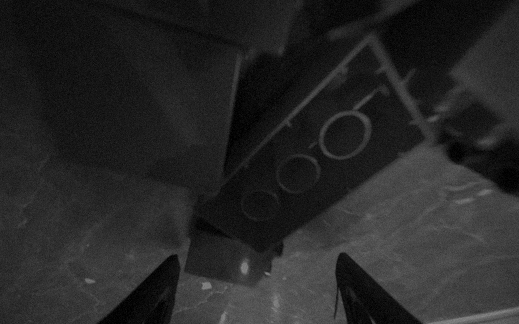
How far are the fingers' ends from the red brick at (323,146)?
approximately 73 millimeters

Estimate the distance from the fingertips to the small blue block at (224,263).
approximately 19 millimeters

